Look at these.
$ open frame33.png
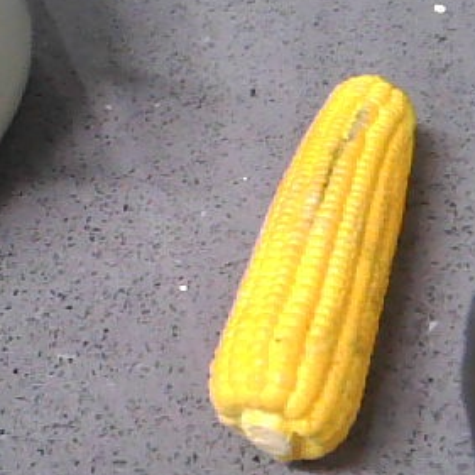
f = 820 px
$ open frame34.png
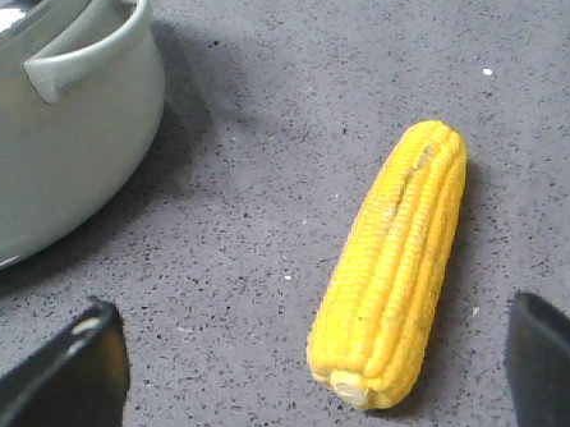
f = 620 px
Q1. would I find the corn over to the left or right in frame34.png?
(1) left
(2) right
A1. (2) right

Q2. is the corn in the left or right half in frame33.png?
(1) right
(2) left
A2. (1) right

